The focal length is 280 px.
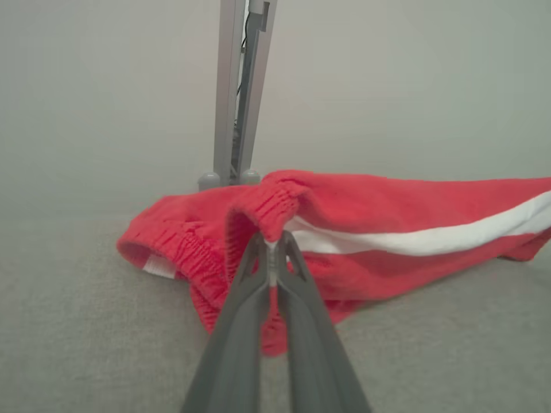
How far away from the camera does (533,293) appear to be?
238 millimetres

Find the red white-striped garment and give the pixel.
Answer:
(403, 203)

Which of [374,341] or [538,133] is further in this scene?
[538,133]

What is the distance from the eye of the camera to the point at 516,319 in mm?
206

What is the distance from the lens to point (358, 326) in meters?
0.17

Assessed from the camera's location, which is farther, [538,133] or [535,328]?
[538,133]

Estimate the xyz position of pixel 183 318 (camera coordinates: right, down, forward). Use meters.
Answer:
(-0.050, 0.062, 0.152)

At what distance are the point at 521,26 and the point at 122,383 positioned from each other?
752 millimetres

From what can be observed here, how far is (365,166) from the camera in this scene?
0.61 m

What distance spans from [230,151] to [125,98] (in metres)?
0.18

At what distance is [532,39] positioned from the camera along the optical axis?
0.52m

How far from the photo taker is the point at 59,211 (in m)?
0.47

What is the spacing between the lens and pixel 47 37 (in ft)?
1.07

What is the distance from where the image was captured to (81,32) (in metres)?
0.33

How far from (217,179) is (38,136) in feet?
0.85

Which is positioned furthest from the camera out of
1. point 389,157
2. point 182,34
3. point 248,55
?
point 389,157

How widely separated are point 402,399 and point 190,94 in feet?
1.42

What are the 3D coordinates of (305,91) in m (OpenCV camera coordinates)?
(0.049, -0.190, 0.473)
